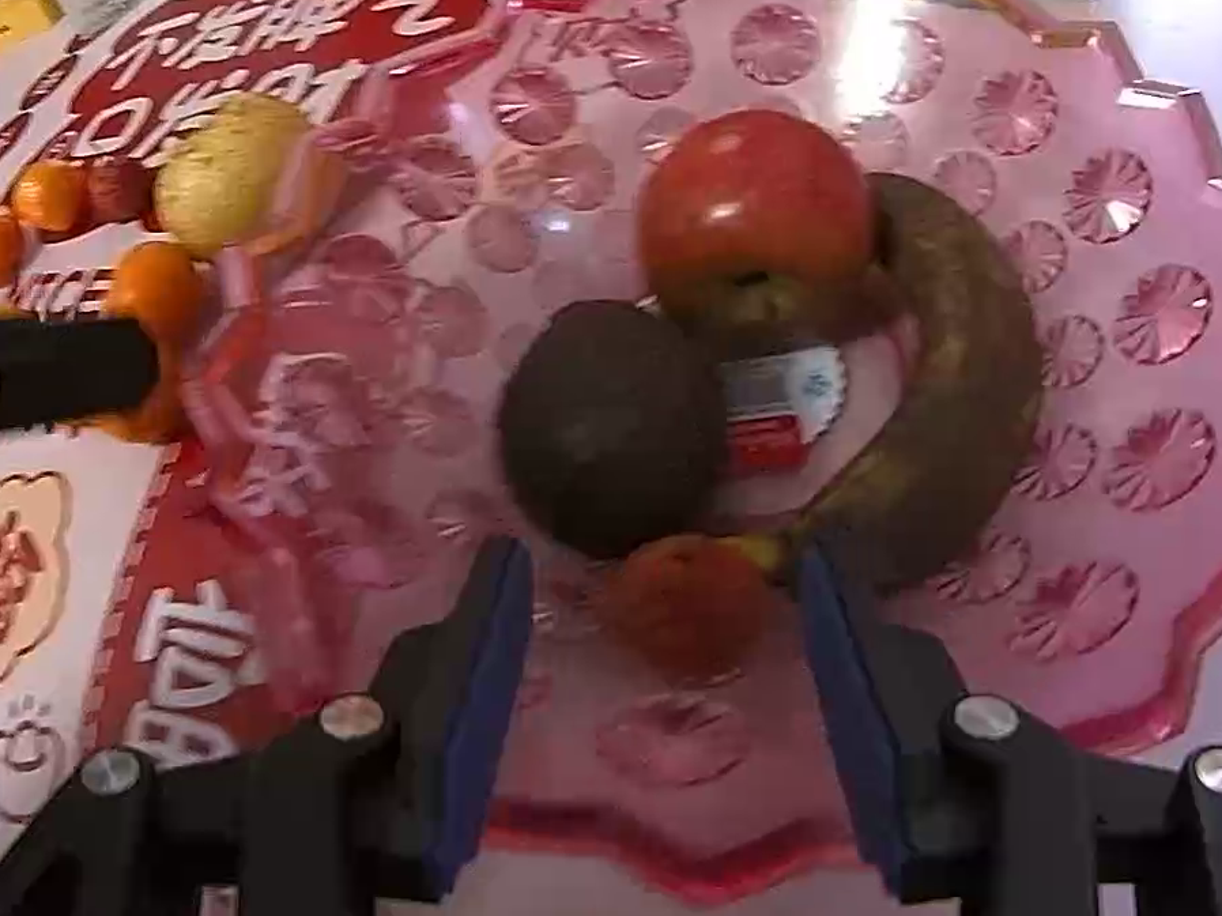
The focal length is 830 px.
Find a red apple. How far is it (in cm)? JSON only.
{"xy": [753, 195], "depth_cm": 20.3}
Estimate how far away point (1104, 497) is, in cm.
16.8
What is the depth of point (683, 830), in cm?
11.6
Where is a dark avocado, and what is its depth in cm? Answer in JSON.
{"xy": [613, 428], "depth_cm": 18.0}
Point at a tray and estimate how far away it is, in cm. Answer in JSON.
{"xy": [1180, 251], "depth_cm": 18.7}
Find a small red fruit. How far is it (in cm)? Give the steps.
Location: (690, 604)
Opposite edges: (632, 554), (747, 650)
Apparent size = √((747 - 632)² + (650 - 554)²) = 150 px
Real size ≈ 3.1 cm
Distance = focal length · real size / apparent size = 830 · 3.1 / 150 = 17.2 cm
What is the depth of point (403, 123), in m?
0.248
